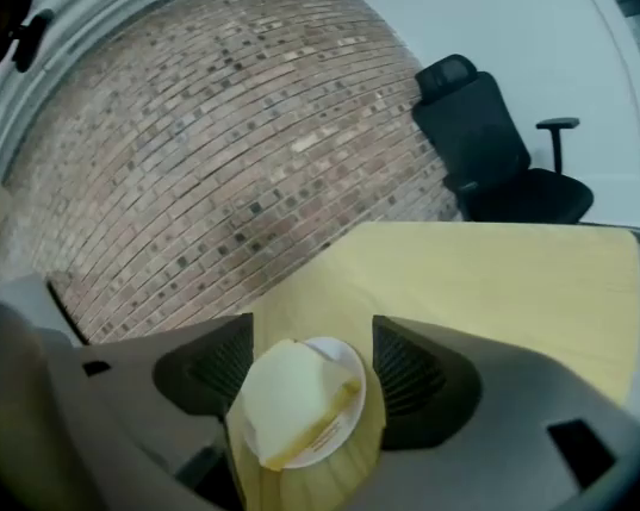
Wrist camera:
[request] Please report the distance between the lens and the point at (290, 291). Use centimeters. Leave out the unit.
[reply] 48.5
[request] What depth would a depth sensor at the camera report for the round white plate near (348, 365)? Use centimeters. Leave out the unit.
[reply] 19.2
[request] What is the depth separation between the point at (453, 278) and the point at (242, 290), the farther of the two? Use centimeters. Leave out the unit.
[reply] 53.5
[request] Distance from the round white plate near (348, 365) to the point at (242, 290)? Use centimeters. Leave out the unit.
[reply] 65.9
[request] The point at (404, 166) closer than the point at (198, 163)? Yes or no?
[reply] No
